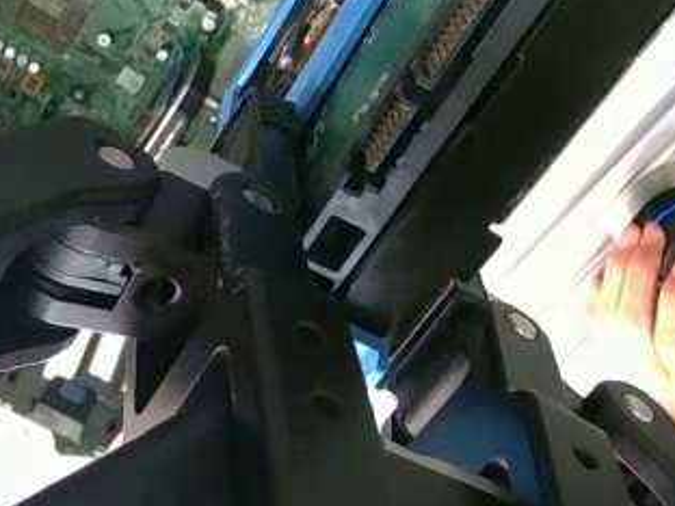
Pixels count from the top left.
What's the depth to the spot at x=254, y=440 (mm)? 77
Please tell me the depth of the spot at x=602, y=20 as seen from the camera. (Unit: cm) 11.4
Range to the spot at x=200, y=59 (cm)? 42.0
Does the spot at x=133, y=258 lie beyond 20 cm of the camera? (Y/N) N
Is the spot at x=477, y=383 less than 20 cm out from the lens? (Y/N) Y
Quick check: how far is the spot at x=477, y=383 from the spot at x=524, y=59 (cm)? 4.4
